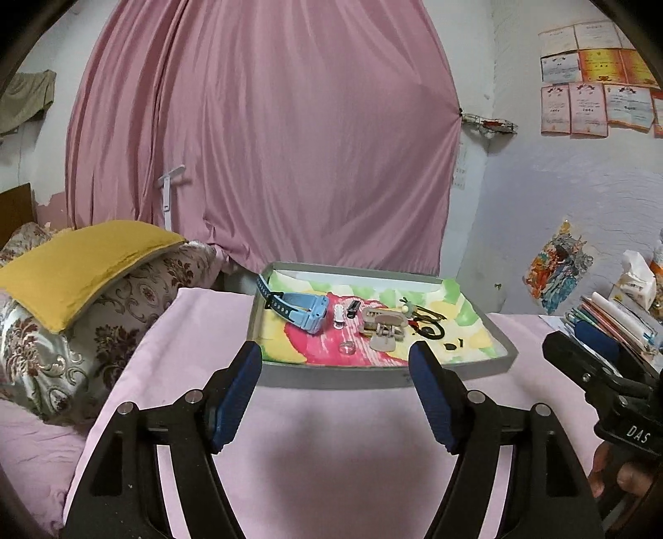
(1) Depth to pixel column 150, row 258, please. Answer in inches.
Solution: Approx. 23.8 inches.
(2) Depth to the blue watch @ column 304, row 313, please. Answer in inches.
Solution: Approx. 11.6 inches.
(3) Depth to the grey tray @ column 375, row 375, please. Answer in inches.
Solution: Approx. 9.2 inches.
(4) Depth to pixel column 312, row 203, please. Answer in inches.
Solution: Approx. 48.6 inches.
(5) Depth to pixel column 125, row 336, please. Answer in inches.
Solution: Approx. 16.5 inches.
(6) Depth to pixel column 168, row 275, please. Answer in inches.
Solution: Approx. 26.0 inches.
